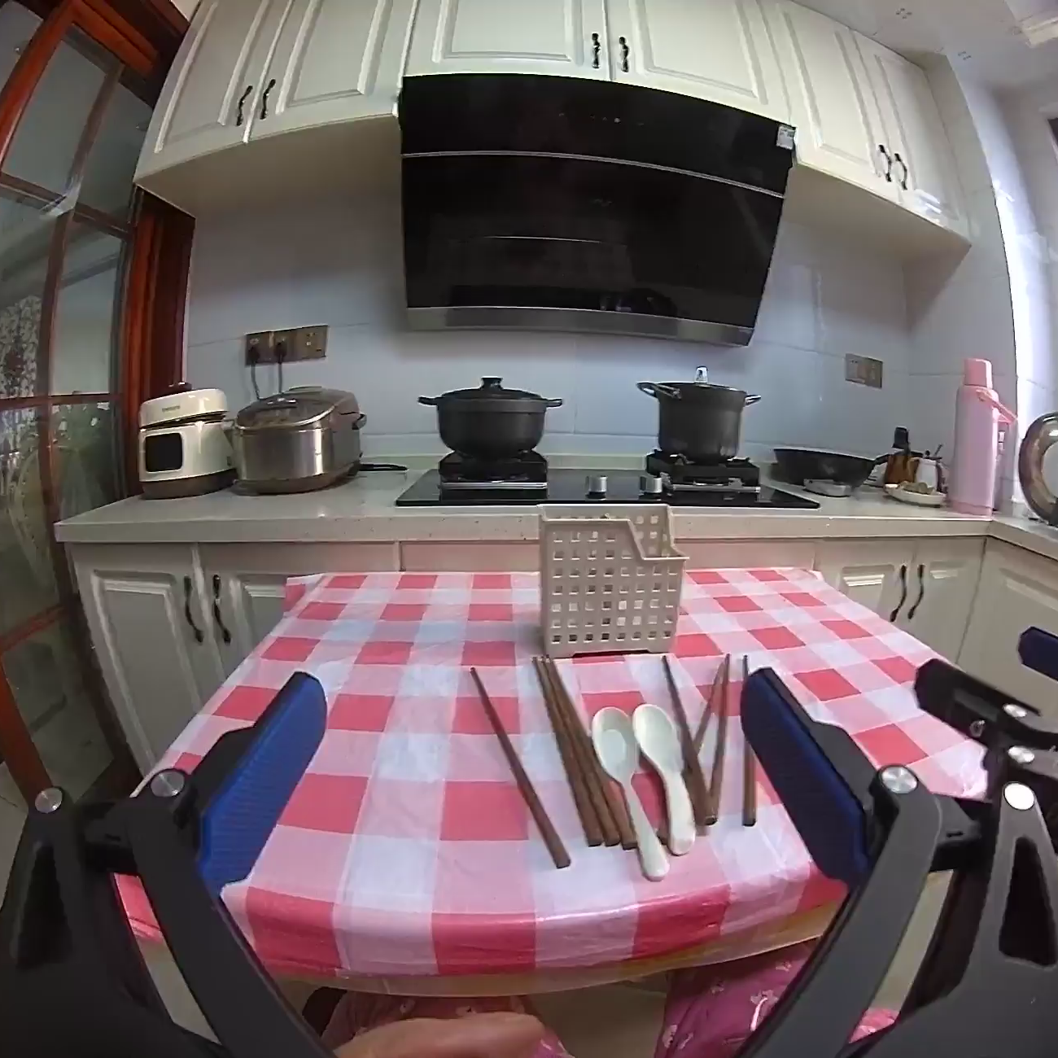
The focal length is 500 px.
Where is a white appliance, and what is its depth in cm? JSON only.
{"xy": [185, 456], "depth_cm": 90.7}
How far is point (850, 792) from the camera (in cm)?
6.7
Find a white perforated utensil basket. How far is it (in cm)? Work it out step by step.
Location: (610, 563)
Opposite edges: (540, 581), (681, 581)
Apparent span = 681 - 540 = 141 px
True span ≈ 14.5 cm
Distance = focal length × true span / apparent span = 500 × 14.5 / 141 = 51.4 cm
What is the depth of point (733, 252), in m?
1.035
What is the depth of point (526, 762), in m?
0.352
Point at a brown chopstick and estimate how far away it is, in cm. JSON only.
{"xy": [561, 857], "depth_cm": 25.6}
